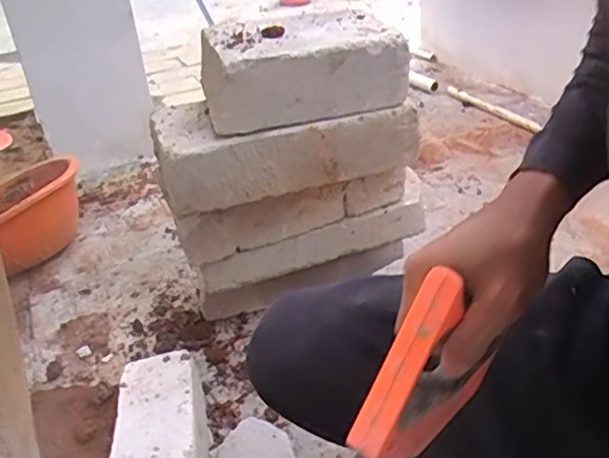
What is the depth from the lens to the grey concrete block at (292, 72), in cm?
90.1
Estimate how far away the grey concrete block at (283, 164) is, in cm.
93.6
